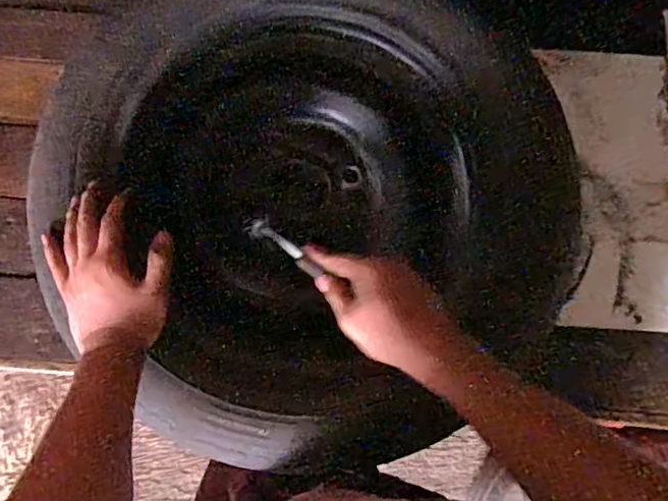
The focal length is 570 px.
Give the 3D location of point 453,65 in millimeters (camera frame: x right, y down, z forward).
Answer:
(122, -195, 606)

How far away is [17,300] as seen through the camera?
65.4 centimetres

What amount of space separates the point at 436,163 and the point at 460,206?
0.054 meters

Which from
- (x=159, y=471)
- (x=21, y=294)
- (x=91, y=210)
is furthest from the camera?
(x=159, y=471)

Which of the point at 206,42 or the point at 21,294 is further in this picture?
the point at 21,294

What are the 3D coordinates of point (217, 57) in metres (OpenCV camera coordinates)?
(-0.123, -0.202, 0.575)

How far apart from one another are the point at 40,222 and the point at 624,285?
66.6 cm

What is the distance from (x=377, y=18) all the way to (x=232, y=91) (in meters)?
0.166

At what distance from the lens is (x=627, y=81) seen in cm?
76.1

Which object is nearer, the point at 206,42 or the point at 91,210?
the point at 91,210

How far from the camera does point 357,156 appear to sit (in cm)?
61.0

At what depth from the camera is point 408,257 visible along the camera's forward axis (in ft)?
2.045

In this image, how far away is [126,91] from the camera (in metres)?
0.536

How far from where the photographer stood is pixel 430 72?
596 mm

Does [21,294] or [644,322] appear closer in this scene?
[21,294]

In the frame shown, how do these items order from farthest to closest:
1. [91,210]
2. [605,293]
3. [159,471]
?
[159,471] → [605,293] → [91,210]

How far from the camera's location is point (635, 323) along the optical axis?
723mm

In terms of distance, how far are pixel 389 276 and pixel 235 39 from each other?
298 millimetres

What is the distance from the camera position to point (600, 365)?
2.307ft

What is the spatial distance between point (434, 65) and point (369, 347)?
0.309 m

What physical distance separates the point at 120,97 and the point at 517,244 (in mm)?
460

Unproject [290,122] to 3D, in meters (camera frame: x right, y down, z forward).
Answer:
(-0.049, -0.137, 0.600)

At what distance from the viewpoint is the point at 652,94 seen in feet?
2.529
